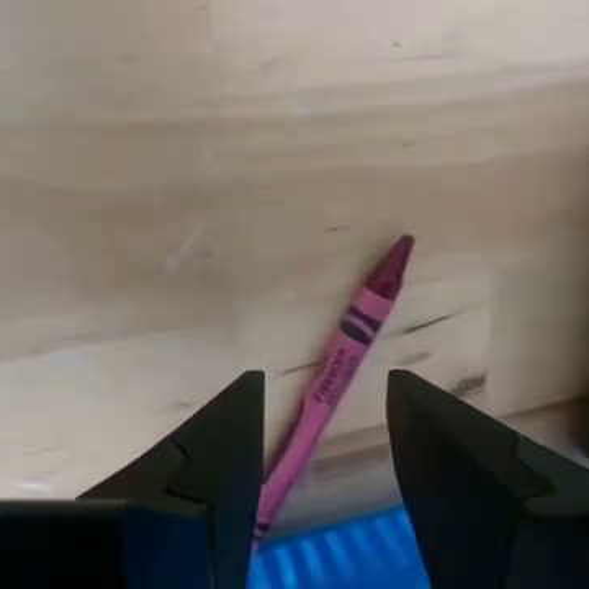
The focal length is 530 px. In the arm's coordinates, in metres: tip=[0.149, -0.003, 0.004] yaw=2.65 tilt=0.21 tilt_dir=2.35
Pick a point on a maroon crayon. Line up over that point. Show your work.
Maroon crayon: pixel (337, 364)
Spot straight below the gripper: (310, 345)
Offset right in the image ≈ 0.006 m
Offset up in the image ≈ -0.005 m
Image right, in the arm's axes = (cos(yaw), sin(yaw)) = (cos(2.65), sin(2.65)) = (-0.882, 0.472)
Image up, in the arm's axes = (-sin(yaw), cos(yaw)) = (-0.472, -0.882)
Move = offset right × image right + offset up × image up = 0.006 × (-0.882, 0.472) + (-0.005) × (-0.472, -0.882) = (-0.003, 0.007) m
Goal = tip + move = (0.149, -0.003) + (-0.003, 0.007) = (0.146, 0.004) m
Length of the move = √((-0.003)² + 0.007²) = 0.008 m
Already lined up (within 0.02 m)? 0.008 < 0.02, so yes
